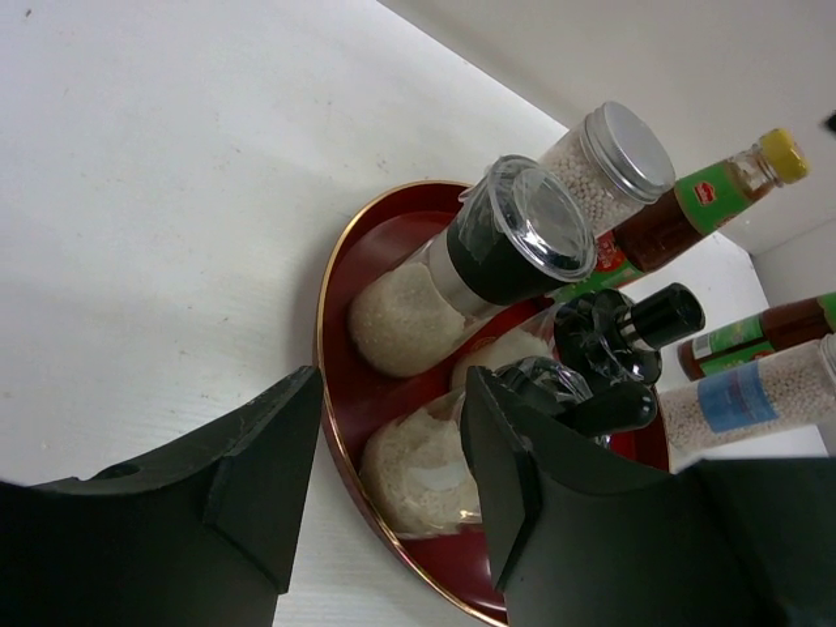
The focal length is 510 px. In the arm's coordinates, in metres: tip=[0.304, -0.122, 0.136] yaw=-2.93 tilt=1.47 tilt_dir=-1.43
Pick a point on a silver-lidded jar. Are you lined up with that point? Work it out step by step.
Silver-lidded jar: pixel (610, 160)
Going straight down, the gripper lands at: (247, 474)
Gap right in the image ≈ 0.107 m
Gap up in the image ≈ 0.137 m
Image right, in the arm's axes = (cos(yaw), sin(yaw)) = (cos(-2.93), sin(-2.93)) = (-0.978, -0.210)
Image up, in the arm's axes = (-sin(yaw), cos(yaw)) = (0.210, -0.978)
Move = gap right * image right + gap up * image up = 0.107 * (-0.978, -0.210) + 0.137 * (0.210, -0.978) = (-0.076, -0.156) m
Goal = tip + move = (0.304, -0.122) + (-0.076, -0.156) = (0.228, -0.278) m
Distance to move = sqrt((-0.076)^2 + (-0.156)^2) = 0.174 m
Lined up (within 0.02 m)? 0.174 >= 0.02, so no
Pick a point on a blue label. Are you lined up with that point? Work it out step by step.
Blue label: pixel (733, 397)
Going straight down, the gripper lands at: (247, 474)
Gap right in the image ≈ 0.353 m
Gap up in the image ≈ 0.097 m
Image right, in the arm's axes = (cos(yaw), sin(yaw)) = (cos(-2.93), sin(-2.93)) = (-0.978, -0.210)
Image up, in the arm's axes = (-sin(yaw), cos(yaw)) = (0.210, -0.978)
Move = gap right * image right + gap up * image up = 0.353 * (-0.978, -0.210) + 0.097 * (0.210, -0.978) = (-0.325, -0.169) m
Goal = tip + move = (0.304, -0.122) + (-0.325, -0.169) = (-0.021, -0.291) m
Distance to move = sqrt((-0.325)^2 + (-0.169)^2) = 0.366 m
Lined up (within 0.02 m)? 0.366 >= 0.02, so no
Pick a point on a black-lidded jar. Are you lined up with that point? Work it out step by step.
Black-lidded jar: pixel (517, 242)
Going straight down, the gripper lands at: (247, 474)
Gap right in the image ≈ 0.049 m
Gap up in the image ≈ 0.066 m
Image right, in the arm's axes = (cos(yaw), sin(yaw)) = (cos(-2.93), sin(-2.93)) = (-0.978, -0.210)
Image up, in the arm's axes = (-sin(yaw), cos(yaw)) = (0.210, -0.978)
Move = gap right * image right + gap up * image up = 0.049 * (-0.978, -0.210) + 0.066 * (0.210, -0.978) = (-0.034, -0.075) m
Goal = tip + move = (0.304, -0.122) + (-0.034, -0.075) = (0.270, -0.197) m
Distance to move = sqrt((-0.034)^2 + (-0.075)^2) = 0.082 m
Lined up (within 0.02 m)? 0.082 >= 0.02, so no
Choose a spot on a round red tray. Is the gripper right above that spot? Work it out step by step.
Round red tray: pixel (401, 218)
Going straight down, the gripper lands at: (247, 474)
Gap right in the image ≈ 0.074 m
Gap up in the image ≈ 0.190 m
Image right, in the arm's axes = (cos(yaw), sin(yaw)) = (cos(-2.93), sin(-2.93)) = (-0.978, -0.210)
Image up, in the arm's axes = (-sin(yaw), cos(yaw)) = (0.210, -0.978)
Move = gap right * image right + gap up * image up = 0.074 * (-0.978, -0.210) + 0.190 * (0.210, -0.978) = (-0.032, -0.201) m
Goal = tip + move = (0.304, -0.122) + (-0.032, -0.201) = (0.272, -0.323) m
Distance to move = sqrt((-0.032)^2 + (-0.201)^2) = 0.204 m
Lined up (within 0.02 m)? 0.204 >= 0.02, so no
